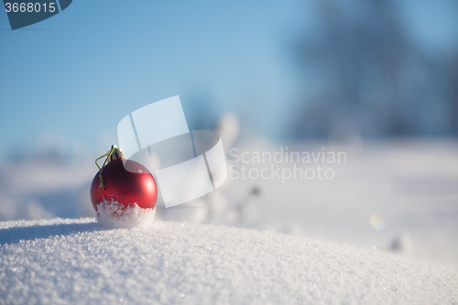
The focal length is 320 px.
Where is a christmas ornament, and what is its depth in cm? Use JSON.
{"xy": [123, 182], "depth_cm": 29.0}
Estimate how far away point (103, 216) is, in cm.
29.2
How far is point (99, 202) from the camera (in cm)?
29.4
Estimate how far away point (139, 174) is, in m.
0.300
